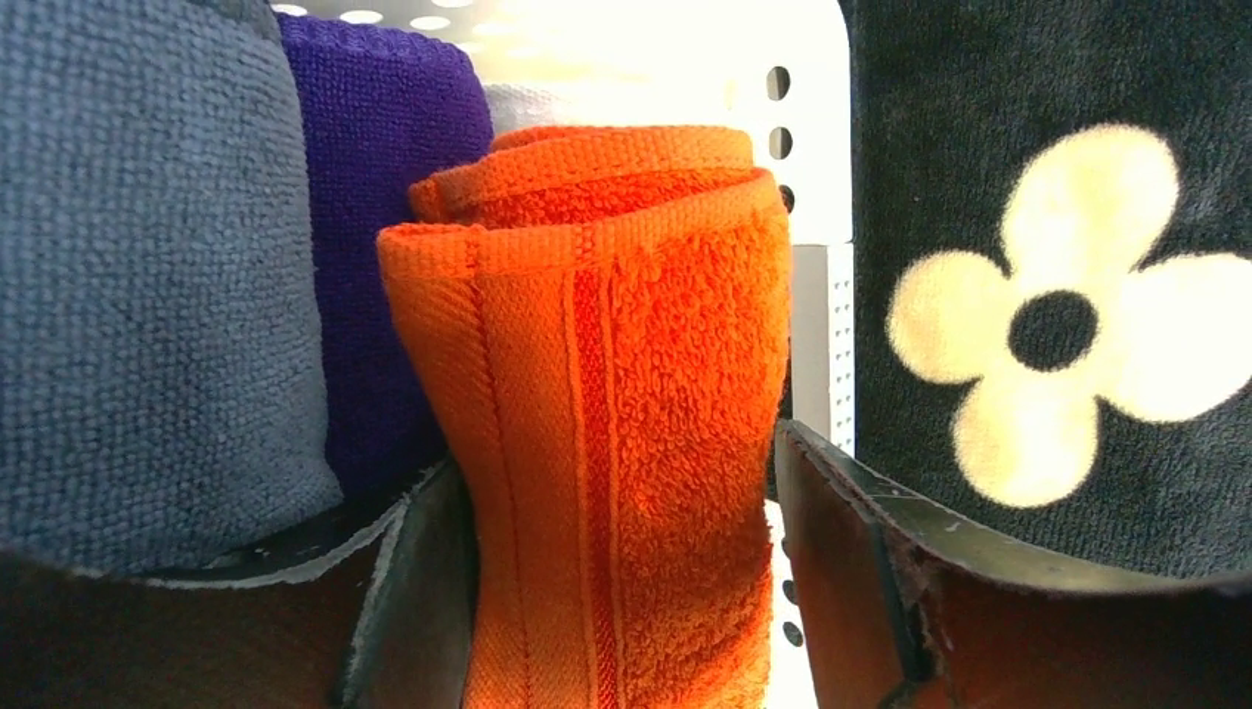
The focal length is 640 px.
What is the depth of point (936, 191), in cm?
21.0
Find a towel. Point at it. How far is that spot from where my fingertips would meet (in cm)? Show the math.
Where the fingertips would meet: pixel (636, 437), depth ≈ 14.9 cm
Towel: pixel (588, 309), depth ≈ 9.2 cm
Forward = object depth − fingertip depth = 9.2 − 14.9 = -5.7 cm
Right of the fingertips ≈ -0.7 cm
Down from the fingertips ≈ -2.6 cm
Distance = √(forward² + right² + down²) = √((-5.7)² + (-0.7)² + (-2.6)²) = 6.3 cm
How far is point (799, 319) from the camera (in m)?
0.168
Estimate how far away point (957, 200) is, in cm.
20.6
